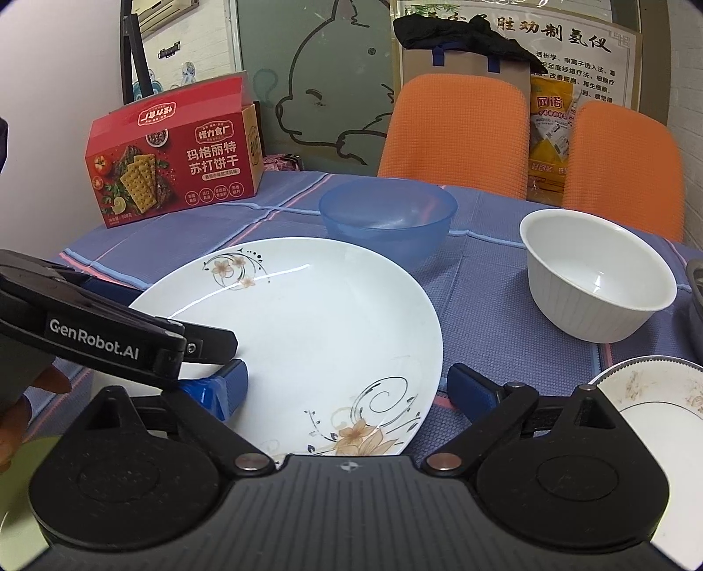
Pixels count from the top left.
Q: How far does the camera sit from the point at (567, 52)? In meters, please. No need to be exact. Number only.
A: 0.73
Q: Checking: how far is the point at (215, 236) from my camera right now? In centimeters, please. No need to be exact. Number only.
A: 30
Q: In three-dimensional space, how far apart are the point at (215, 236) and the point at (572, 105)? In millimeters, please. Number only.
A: 1192
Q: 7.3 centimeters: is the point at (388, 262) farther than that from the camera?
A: Yes
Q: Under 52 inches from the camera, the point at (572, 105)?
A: Yes
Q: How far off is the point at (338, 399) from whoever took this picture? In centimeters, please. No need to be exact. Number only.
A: 14
